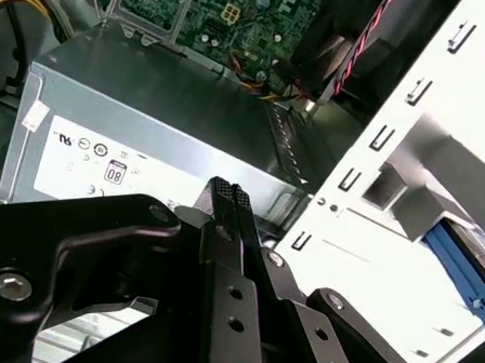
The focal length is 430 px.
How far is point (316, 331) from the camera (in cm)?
9.6
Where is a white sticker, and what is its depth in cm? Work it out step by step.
Location: (38, 111)
Edge pixels: (27, 128), (43, 103)
Apparent size = sqrt((43 - 27)^2 + (128 - 103)^2) = 30 px
Real size: about 1.4 cm
Distance = focal length * real size / apparent size = 430 * 1.4 / 30 = 20.1 cm
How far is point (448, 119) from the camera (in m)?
0.34
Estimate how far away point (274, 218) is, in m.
0.22
